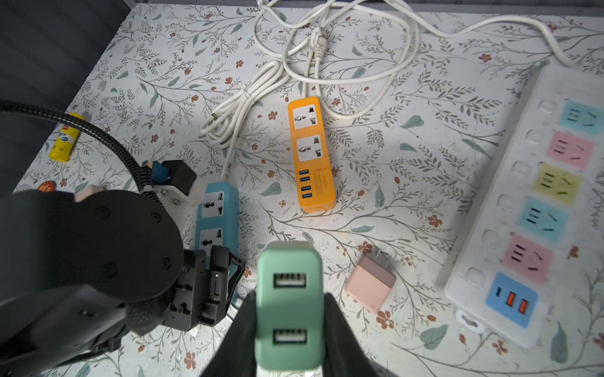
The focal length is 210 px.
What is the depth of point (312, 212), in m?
0.298
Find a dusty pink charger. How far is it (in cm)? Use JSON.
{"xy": [372, 280], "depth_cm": 23.4}
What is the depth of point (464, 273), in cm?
21.6
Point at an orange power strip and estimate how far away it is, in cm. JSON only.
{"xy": [309, 142], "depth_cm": 29.9}
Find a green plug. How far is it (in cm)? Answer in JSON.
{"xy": [290, 343], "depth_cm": 7.7}
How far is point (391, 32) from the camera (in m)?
0.361
